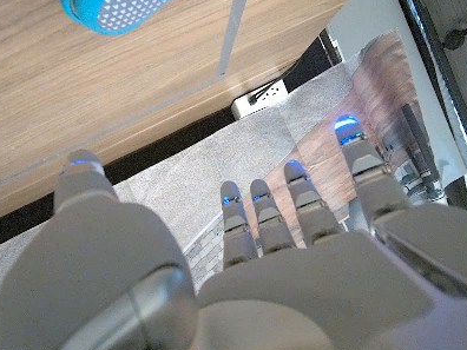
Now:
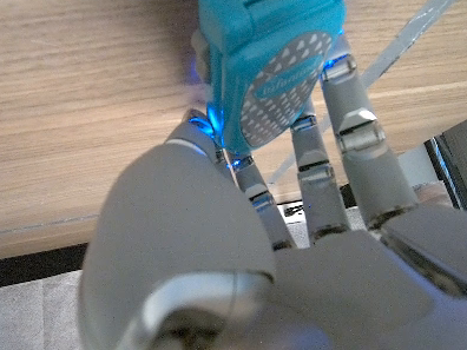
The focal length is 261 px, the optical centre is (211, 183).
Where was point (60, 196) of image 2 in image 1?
[26, 136]
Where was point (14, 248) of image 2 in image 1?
[12, 200]
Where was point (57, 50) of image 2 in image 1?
out of view
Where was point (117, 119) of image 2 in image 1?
[36, 44]
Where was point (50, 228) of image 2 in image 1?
[33, 172]
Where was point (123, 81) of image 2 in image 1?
[22, 4]
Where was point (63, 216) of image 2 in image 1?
[39, 156]
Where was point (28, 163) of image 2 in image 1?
out of view
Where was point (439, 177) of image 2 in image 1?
[409, 24]
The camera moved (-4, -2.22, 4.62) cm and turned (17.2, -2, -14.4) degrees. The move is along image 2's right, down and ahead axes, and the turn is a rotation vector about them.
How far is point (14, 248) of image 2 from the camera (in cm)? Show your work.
In image 1: (12, 200)
Lens distortion: small, but non-square pixels can throw off triangulation
Estimated depth ≈ 53.7 cm
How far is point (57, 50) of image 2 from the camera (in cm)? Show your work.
In image 1: out of view, so can't triangulate
Estimated depth ≈ 12.5 cm
